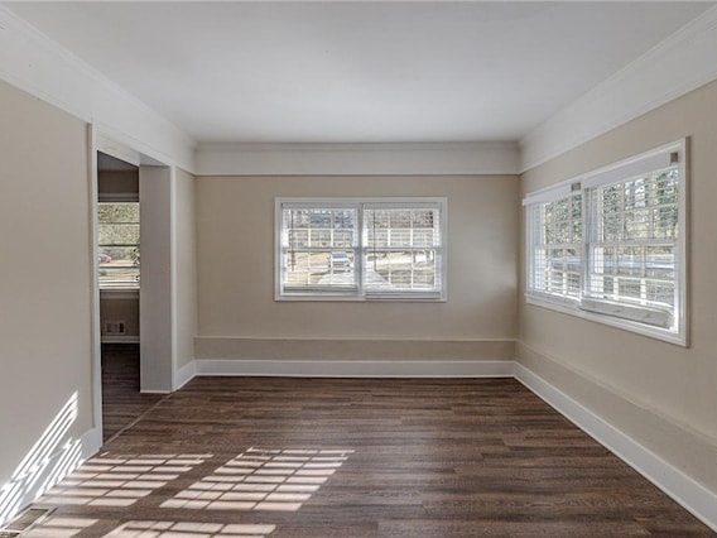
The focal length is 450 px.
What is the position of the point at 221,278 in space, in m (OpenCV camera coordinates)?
(-1.58, 0.11, 5.15)

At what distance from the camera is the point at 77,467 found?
2916 millimetres

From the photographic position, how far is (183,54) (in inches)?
108

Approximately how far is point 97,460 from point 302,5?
122 inches

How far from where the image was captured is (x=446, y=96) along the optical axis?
3.45 m

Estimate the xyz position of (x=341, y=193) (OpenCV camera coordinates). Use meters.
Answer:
(-0.19, -0.86, 5.10)

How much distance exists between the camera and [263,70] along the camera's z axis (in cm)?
296

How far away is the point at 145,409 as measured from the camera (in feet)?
13.2

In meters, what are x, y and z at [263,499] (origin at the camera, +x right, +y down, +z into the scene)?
(-0.55, 1.32, 2.57)

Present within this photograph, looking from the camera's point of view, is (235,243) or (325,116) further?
(235,243)

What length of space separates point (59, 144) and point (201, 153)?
7.87 feet

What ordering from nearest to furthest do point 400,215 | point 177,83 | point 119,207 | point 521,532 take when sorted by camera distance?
point 521,532, point 177,83, point 400,215, point 119,207

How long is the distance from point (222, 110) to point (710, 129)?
11.2 feet

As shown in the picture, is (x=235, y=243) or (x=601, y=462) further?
(x=235, y=243)

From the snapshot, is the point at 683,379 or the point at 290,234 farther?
the point at 290,234

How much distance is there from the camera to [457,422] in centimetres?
367

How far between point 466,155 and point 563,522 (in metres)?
3.74

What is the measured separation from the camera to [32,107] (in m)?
2.52

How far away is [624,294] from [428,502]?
6.55 feet

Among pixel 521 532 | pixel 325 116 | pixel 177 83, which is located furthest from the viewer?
pixel 325 116

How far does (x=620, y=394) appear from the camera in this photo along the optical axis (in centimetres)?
309

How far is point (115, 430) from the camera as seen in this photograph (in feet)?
11.7

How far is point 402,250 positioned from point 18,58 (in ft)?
12.1
